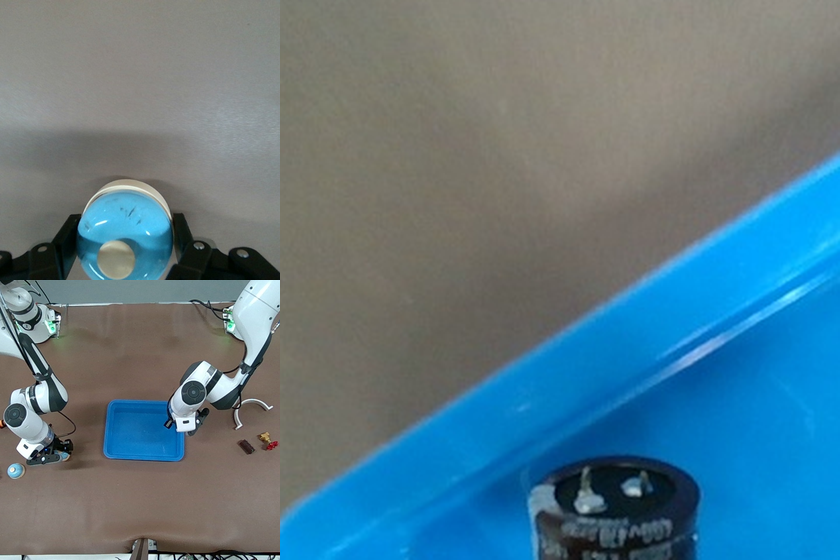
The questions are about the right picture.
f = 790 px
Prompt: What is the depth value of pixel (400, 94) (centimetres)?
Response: approx. 18.2 centimetres

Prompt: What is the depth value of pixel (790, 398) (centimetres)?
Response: approx. 17.0 centimetres

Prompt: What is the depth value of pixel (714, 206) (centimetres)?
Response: approx. 17.0 centimetres

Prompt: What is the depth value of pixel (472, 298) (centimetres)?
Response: approx. 18.7 centimetres

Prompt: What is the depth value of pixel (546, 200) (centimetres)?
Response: approx. 17.9 centimetres

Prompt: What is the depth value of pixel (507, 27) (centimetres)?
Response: approx. 17.3 centimetres

